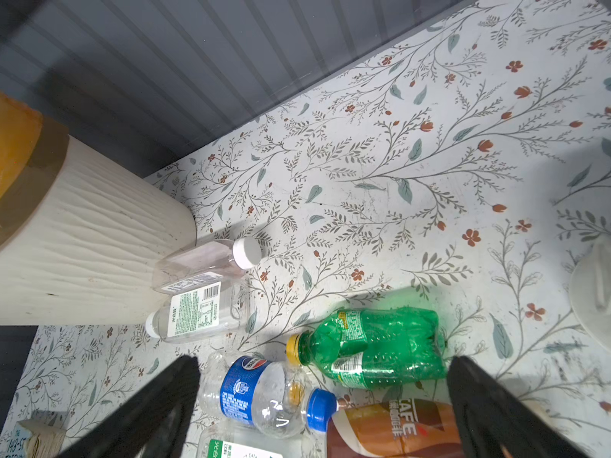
Operator: Quick sanity check: is the green bottle at (372, 349) closer than 40 cm to the end effector tips? Answer yes or no.
Robot: Yes
